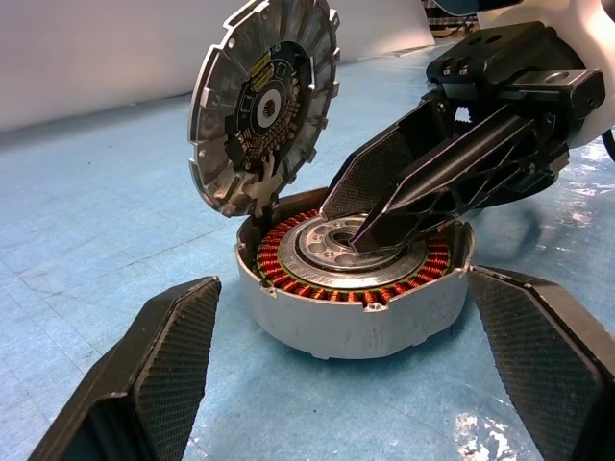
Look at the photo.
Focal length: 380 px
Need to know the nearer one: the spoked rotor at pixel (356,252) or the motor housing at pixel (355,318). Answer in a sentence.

Looking at the spoked rotor at pixel (356,252) and the motor housing at pixel (355,318), the camera sits closer to the motor housing.

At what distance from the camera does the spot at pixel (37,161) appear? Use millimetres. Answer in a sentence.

The spot at pixel (37,161) lies at roughly 354 mm from the camera.

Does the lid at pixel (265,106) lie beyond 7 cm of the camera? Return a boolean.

true

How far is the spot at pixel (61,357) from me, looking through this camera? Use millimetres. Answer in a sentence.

Seen from the camera, the spot at pixel (61,357) lies at a depth of 143 mm.

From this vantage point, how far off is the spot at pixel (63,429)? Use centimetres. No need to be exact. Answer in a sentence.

In this image, the depth of the spot at pixel (63,429) is roughly 6 cm.

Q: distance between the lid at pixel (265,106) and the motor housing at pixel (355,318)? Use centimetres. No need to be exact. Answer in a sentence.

The distance from the lid at pixel (265,106) to the motor housing at pixel (355,318) is 9 cm.

